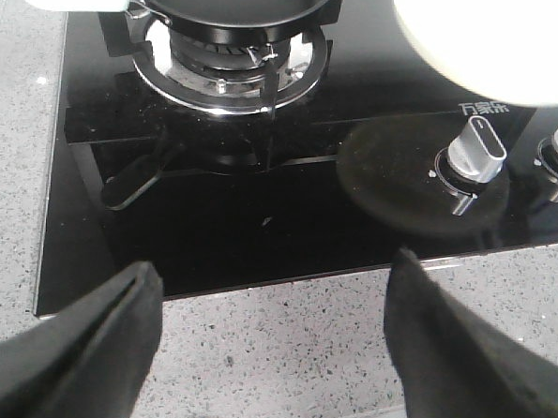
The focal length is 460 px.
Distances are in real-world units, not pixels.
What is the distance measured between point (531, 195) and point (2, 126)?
41.4cm

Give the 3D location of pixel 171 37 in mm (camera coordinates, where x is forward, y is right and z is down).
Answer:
(393, -92, -148)

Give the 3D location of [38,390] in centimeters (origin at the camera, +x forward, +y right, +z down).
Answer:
(6.5, -3.3, 2.5)

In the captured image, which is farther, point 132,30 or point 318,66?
point 318,66

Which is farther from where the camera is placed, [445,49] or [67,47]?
[67,47]

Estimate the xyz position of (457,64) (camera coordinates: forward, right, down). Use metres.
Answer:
(0.281, 0.110, -0.089)

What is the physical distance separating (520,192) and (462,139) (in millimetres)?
64

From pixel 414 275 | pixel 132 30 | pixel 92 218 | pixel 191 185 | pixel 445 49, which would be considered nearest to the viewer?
pixel 414 275

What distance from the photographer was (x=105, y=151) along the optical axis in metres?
0.35

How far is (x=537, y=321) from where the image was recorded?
302mm

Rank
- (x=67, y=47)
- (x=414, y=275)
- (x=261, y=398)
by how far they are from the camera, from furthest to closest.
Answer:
(x=67, y=47) > (x=261, y=398) > (x=414, y=275)

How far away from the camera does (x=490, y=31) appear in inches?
11.11

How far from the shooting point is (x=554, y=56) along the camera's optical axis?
0.27 m

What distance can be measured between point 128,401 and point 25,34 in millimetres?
434

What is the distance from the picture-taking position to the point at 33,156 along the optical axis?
0.35 meters

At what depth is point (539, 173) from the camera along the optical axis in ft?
1.22

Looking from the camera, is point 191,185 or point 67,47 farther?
point 67,47

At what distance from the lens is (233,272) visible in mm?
300

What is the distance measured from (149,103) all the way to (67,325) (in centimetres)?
32.8

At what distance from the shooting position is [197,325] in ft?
0.92

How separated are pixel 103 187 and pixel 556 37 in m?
0.31

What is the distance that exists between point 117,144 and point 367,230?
198 mm

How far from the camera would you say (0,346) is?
0.07 m
